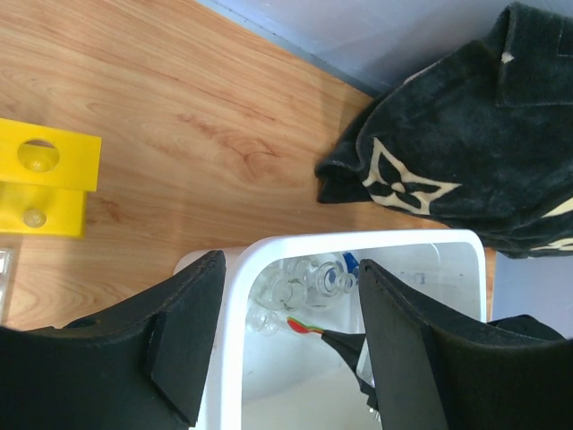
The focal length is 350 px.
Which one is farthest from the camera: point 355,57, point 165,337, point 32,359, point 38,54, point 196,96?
point 355,57

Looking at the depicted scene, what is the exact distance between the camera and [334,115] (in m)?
0.505

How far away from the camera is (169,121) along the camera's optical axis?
1.195 ft

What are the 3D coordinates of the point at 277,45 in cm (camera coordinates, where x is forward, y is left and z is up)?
(44.3, 1.9, 22.0)

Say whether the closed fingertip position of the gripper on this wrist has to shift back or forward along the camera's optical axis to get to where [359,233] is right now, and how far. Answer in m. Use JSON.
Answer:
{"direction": "forward", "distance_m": 0.127}

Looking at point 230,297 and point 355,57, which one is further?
point 355,57

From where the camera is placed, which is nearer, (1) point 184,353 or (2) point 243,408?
(1) point 184,353

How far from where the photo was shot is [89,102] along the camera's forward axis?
0.320 meters

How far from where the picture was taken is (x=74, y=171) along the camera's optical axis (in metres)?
0.234

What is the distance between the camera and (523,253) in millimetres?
720

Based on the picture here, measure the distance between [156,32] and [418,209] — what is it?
0.408m

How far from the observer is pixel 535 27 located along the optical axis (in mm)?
294

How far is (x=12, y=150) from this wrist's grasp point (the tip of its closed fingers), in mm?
194

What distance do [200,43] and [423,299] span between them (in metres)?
0.385

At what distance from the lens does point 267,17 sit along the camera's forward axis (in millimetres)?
429

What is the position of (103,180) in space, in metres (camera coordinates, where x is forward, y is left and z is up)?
(0.327, 0.178, 0.035)

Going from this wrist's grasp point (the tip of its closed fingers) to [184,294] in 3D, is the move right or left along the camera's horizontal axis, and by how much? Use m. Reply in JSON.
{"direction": "left", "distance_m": 0.029}

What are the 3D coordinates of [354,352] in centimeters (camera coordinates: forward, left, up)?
(36.7, -6.5, -14.1)

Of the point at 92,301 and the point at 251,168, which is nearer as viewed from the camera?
the point at 92,301

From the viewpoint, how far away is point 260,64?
1.414 feet

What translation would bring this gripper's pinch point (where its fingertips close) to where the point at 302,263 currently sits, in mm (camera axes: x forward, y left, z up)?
(268, -13, -36)

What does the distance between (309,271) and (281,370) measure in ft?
0.461

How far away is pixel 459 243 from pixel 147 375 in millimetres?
390

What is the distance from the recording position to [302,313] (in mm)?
465

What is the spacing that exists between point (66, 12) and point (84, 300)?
260 millimetres

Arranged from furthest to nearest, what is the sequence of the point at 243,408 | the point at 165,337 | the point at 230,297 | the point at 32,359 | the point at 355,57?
the point at 355,57, the point at 243,408, the point at 230,297, the point at 165,337, the point at 32,359

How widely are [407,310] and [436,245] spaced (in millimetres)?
361
